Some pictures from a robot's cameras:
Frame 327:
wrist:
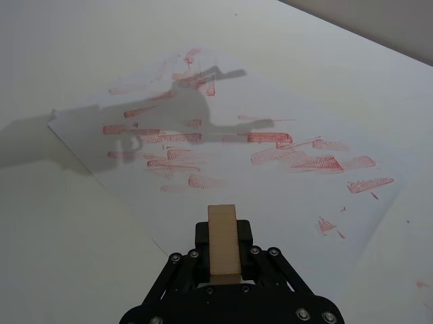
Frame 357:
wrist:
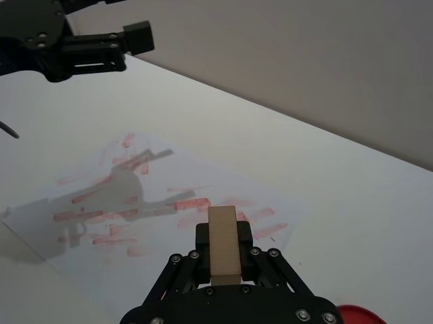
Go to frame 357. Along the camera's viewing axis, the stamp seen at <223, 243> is 15.1 cm out.
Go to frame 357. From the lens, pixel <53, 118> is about 48.0 cm away.
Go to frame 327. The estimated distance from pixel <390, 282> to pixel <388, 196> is 7.0 cm.
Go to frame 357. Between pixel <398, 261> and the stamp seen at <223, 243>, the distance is 21.3 cm.
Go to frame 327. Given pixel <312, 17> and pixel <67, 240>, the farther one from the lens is pixel <312, 17>.
